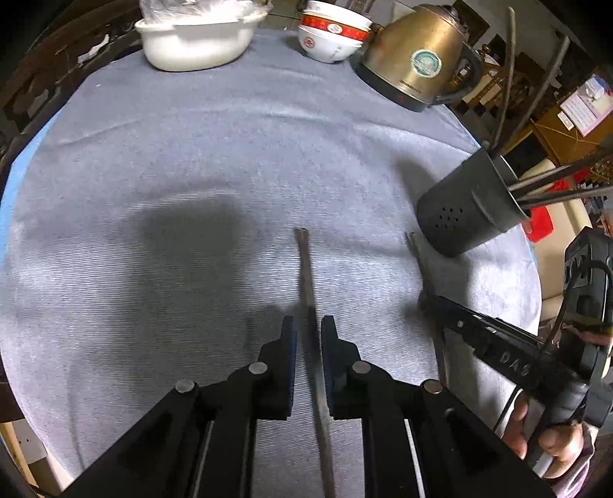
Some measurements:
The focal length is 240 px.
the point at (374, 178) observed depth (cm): 21.3
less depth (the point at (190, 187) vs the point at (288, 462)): point at (288, 462)
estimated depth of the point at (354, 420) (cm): 13.3
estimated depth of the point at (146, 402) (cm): 9.7
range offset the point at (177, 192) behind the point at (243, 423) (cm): 9.3
